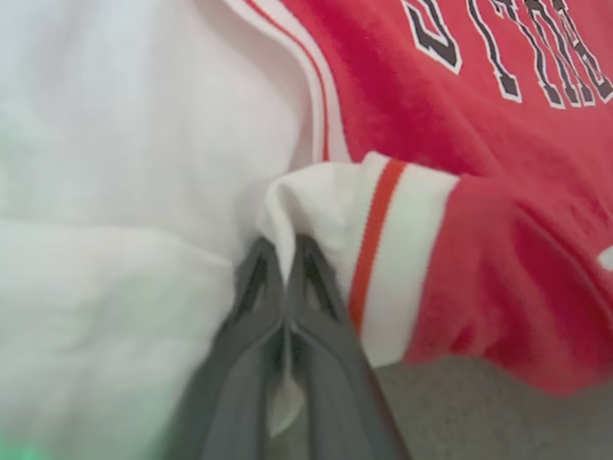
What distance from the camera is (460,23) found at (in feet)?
0.57

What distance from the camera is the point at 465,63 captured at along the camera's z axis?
6.62 inches

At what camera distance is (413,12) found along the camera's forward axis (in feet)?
0.52

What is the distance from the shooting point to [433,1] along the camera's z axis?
0.17 meters

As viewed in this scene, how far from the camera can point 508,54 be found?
7.40 inches
